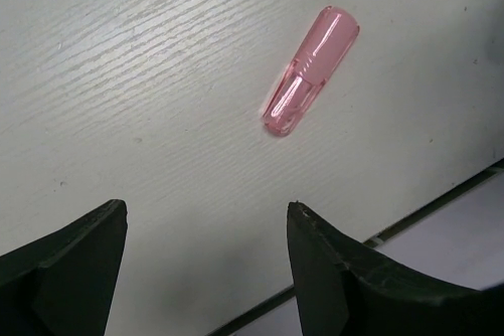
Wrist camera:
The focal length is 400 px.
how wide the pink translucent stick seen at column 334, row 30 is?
Looks like 2.6 centimeters.

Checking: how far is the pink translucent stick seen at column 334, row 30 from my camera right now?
Somewhere near 24.2 centimeters.

